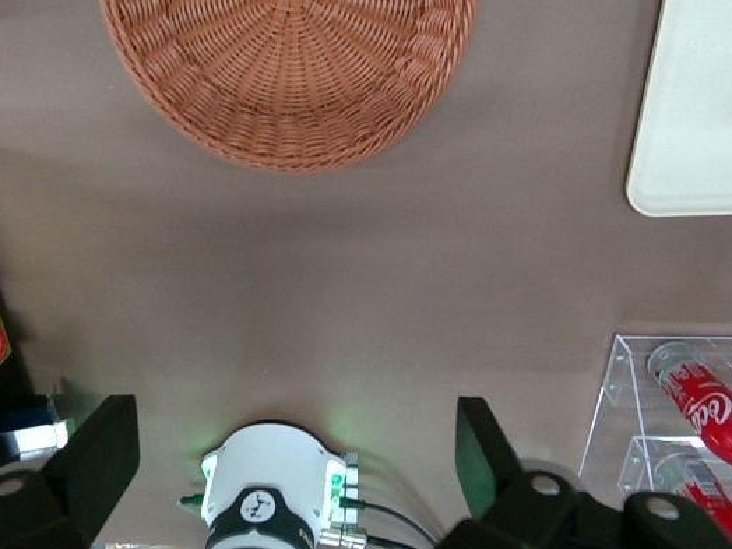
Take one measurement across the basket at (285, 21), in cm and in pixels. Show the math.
True span ~ 28.7 cm
Opposite edges: (109, 30), (471, 30)
Span in pixels = 471 - 109 = 362 px
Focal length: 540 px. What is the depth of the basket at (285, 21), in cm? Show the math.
Distance from the camera = focal length * true span / span in pixels = 540 * 28.7 / 362 = 42.8 cm
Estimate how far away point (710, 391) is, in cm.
53.3
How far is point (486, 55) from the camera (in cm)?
48.1
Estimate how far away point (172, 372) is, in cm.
65.7
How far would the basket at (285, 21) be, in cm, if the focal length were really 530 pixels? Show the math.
Distance from the camera = focal length * true span / span in pixels = 530 * 28.7 / 362 = 42.0 cm
